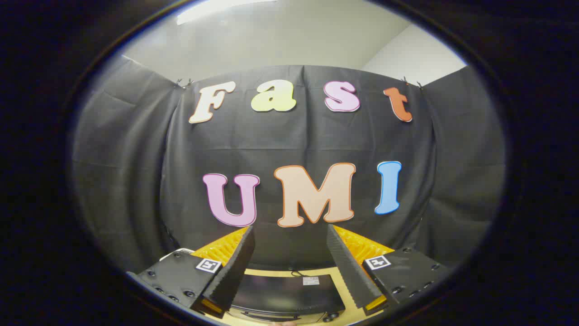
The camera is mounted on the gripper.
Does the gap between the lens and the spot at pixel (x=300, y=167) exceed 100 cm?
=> No.
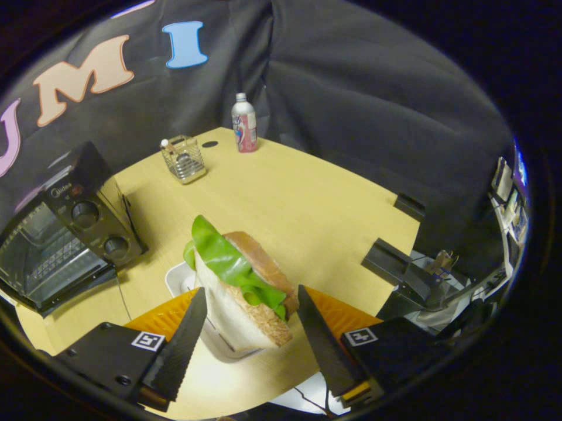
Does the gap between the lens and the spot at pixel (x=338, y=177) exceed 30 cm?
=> Yes.
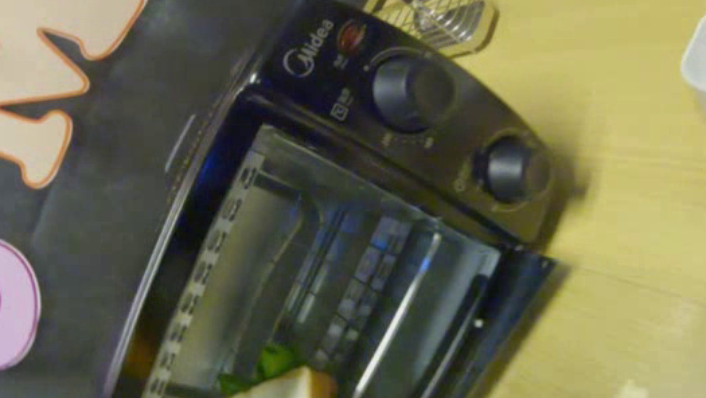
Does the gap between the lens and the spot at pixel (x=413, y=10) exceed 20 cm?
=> Yes.
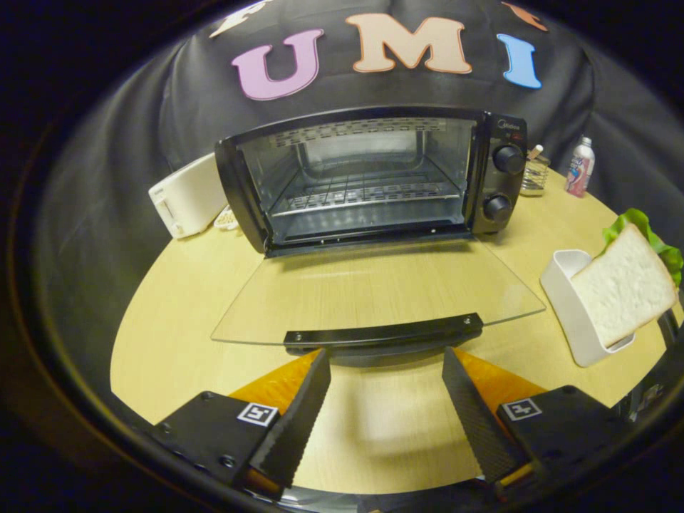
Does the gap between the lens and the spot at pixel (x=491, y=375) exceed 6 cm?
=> Yes.
